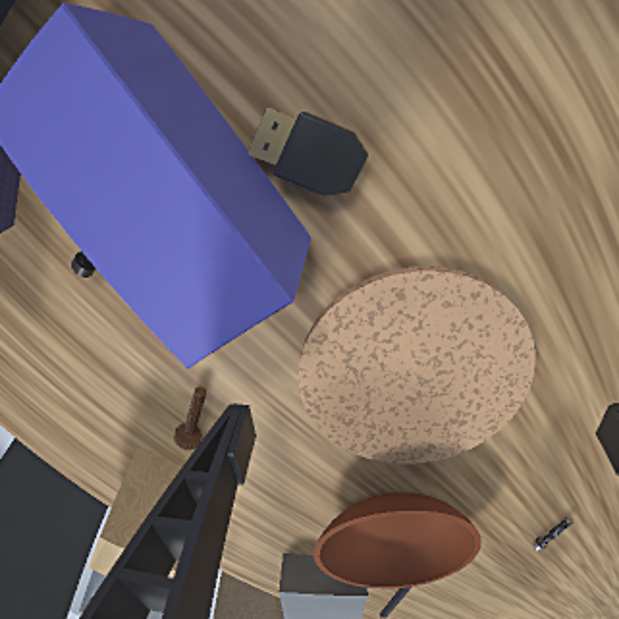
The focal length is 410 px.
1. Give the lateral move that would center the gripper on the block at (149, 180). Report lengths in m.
left: 0.064
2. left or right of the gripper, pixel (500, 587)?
right
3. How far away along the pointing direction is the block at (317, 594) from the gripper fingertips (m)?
0.008
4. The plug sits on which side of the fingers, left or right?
left
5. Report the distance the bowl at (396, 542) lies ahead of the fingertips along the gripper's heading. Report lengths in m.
0.031
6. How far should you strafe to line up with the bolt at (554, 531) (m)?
right: 0.095
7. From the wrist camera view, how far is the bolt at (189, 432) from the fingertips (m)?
0.102
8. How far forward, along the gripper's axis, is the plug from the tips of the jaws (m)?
0.026
